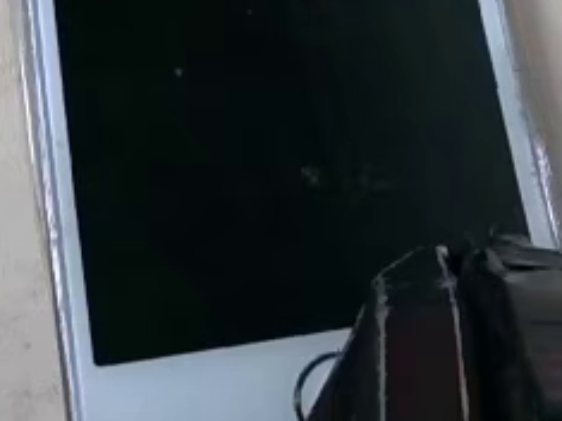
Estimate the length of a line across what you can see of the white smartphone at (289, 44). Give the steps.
Physical span ≈ 5.7 cm
Edges: (26, 80), (503, 16)
Span in pixels = √((503 − 26)² + (80 − 16)²) = 481 px
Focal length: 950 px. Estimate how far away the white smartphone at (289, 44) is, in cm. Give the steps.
Depth = focal length × physical span / span in pixels = 950 × 5.7 / 481 = 11.3 cm
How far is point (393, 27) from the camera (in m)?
0.112
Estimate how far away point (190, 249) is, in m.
0.105
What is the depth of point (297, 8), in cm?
11.1
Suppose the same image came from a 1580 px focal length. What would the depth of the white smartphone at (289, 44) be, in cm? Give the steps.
Depth = focal length × physical span / span in pixels = 1580 × 5.7 / 481 = 18.7 cm
